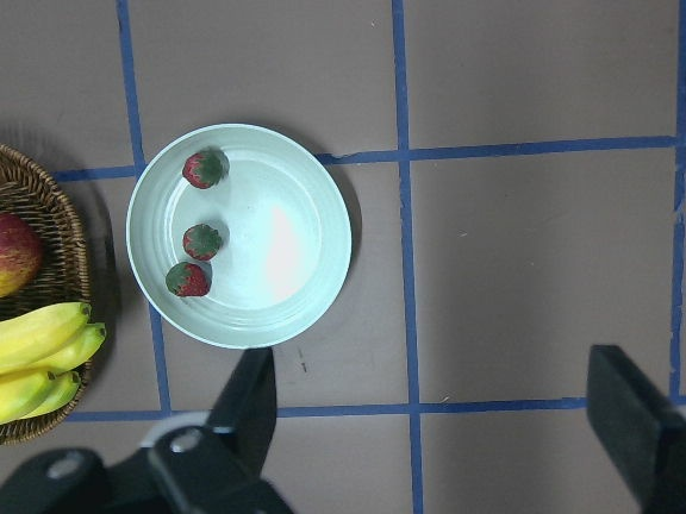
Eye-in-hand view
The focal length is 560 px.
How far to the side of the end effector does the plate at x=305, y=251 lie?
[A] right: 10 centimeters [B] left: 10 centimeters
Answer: [B] left: 10 centimeters
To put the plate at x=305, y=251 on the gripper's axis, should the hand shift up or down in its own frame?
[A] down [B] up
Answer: [A] down
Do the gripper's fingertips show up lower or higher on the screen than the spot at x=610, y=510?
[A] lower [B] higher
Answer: [B] higher
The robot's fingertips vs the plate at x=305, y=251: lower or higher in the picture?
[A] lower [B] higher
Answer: [A] lower
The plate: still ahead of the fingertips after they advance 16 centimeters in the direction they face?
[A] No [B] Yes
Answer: [B] Yes
